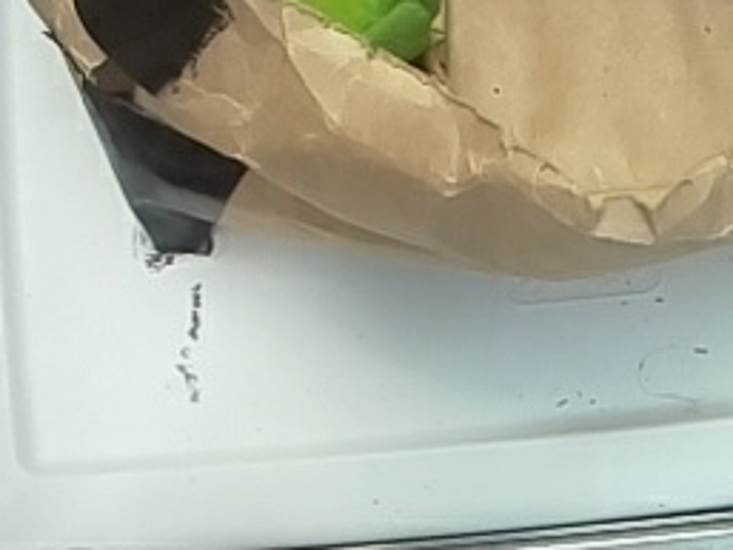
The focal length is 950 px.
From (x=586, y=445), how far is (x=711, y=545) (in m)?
0.05

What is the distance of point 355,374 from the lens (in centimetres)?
29.0

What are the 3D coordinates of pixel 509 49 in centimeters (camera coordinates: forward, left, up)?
(29.1, -4.4, 7.0)

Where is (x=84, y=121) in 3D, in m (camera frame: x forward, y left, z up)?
(0.309, 0.090, 0.049)

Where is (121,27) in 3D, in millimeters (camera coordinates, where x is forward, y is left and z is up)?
(185, 47, 47)

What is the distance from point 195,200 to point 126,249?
0.195 feet

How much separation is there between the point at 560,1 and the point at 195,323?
0.15 metres

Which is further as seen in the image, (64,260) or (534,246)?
(64,260)

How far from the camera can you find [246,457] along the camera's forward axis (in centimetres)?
29.2

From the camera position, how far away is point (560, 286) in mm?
283

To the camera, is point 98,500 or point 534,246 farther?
point 98,500

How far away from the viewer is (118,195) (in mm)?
305

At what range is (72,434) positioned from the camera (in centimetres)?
30.2

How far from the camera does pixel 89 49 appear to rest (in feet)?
0.63

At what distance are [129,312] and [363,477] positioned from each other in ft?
0.29

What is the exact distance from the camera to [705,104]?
0.923 ft

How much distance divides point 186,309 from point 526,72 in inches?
5.05

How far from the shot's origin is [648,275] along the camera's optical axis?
10.99 inches

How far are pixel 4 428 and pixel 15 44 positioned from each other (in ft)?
0.40

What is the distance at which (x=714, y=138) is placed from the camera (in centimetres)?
28.0
